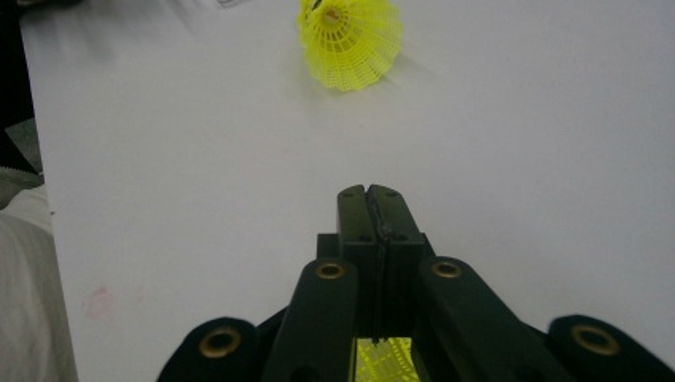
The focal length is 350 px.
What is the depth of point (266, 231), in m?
0.19
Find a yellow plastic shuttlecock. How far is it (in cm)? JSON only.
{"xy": [351, 27], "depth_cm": 24.7}
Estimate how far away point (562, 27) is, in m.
0.25
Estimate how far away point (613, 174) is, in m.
0.18
